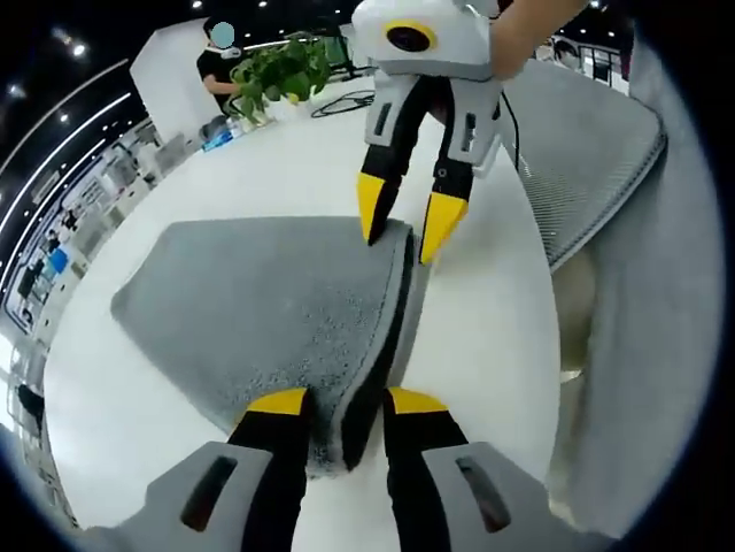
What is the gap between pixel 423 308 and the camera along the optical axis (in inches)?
6.06

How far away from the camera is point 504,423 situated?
9.7cm

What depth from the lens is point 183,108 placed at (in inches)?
72.58

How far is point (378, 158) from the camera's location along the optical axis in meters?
0.15

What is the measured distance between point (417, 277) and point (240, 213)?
0.818ft

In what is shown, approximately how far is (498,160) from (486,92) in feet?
0.64

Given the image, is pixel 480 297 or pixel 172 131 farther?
pixel 172 131

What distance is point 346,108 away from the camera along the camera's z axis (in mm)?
565

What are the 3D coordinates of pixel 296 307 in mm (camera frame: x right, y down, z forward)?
(-39, 18, 151)

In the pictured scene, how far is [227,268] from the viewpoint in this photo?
0.618 ft

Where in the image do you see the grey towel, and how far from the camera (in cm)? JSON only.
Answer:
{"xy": [264, 311], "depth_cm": 15.4}

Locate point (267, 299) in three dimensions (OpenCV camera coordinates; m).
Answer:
(-0.062, 0.014, 0.160)

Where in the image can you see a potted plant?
(281,71)

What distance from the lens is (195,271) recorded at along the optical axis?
19.6 cm

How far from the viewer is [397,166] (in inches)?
6.04

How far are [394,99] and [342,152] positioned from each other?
0.747ft

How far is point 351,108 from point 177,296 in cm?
60.5

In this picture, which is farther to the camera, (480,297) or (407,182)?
(407,182)

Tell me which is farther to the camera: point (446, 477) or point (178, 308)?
point (178, 308)

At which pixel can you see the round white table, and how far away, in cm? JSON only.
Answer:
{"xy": [495, 311], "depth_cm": 14.0}
